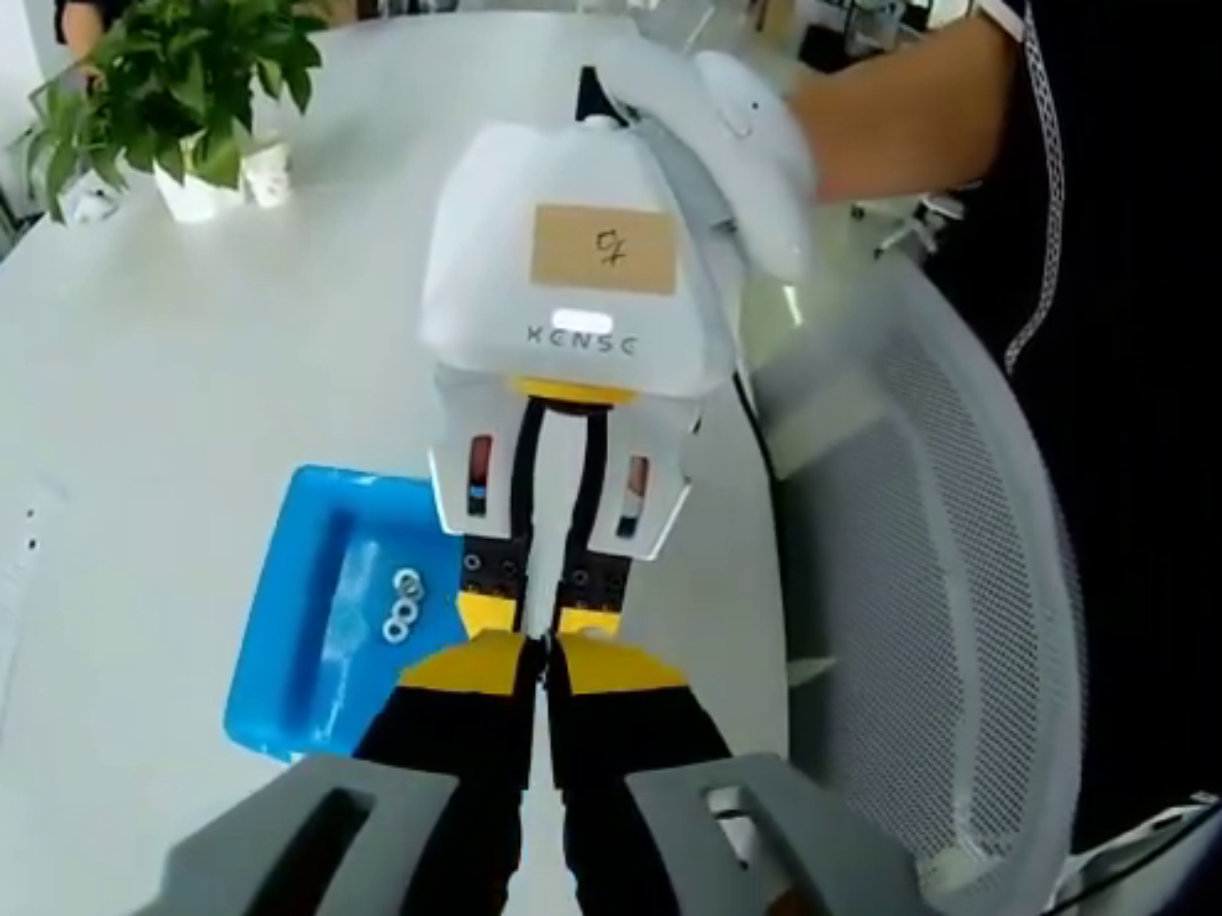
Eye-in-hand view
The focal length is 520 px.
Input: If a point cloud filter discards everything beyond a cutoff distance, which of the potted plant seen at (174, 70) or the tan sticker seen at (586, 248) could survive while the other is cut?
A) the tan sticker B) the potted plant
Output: A
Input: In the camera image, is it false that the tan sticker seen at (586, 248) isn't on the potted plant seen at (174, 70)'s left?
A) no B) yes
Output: A
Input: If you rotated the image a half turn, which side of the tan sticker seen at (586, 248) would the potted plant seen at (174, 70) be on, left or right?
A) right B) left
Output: A
